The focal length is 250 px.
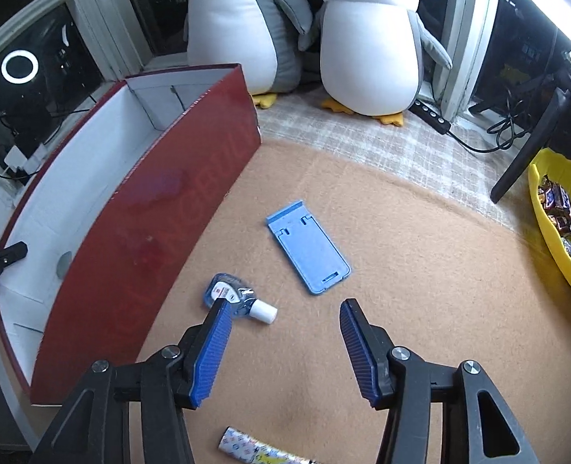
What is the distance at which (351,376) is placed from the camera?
15.6 centimetres

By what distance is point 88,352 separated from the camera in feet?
0.396

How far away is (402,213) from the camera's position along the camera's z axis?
0.695 ft

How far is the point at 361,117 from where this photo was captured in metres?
0.282

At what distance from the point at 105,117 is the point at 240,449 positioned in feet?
1.221

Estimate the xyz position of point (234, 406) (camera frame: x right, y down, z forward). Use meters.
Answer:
(-0.038, 0.130, 0.152)

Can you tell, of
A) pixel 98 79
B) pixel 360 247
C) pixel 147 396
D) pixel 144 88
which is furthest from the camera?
pixel 98 79

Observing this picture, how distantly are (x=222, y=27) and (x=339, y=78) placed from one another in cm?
15.4

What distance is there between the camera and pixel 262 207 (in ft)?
0.757

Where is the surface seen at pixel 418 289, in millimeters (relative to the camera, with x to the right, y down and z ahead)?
(108, 46, 178)

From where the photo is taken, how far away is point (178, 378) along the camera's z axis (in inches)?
2.61

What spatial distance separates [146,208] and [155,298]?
80 mm

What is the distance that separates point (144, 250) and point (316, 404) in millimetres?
166

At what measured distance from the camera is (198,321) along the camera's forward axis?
0.187 m

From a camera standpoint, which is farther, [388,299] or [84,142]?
[84,142]

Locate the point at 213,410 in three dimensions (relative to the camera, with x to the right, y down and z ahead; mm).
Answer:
(-55, 136, 151)

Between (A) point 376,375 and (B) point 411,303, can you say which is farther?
(B) point 411,303

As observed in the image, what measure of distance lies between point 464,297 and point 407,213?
0.093 meters

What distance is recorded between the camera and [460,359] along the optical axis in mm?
145

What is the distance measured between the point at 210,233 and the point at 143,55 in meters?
0.589

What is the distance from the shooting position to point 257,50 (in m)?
0.243

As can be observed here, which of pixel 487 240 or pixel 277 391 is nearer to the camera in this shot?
pixel 277 391

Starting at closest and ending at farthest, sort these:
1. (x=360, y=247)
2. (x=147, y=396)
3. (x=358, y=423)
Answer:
(x=147, y=396) → (x=358, y=423) → (x=360, y=247)
